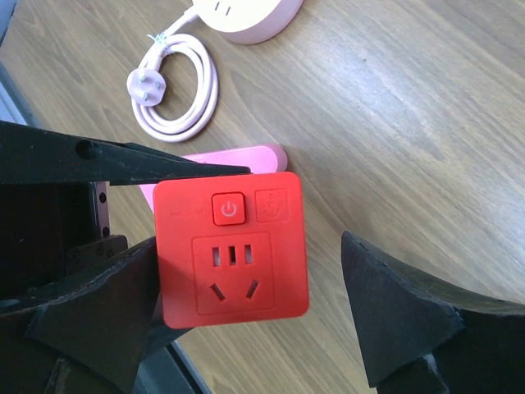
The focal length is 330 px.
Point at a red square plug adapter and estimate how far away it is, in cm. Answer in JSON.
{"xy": [232, 245], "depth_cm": 12.8}
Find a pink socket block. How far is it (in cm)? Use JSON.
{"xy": [265, 159], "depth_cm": 25.2}
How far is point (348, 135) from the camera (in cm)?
25.3
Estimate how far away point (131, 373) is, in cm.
11.2
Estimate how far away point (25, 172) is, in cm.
11.3
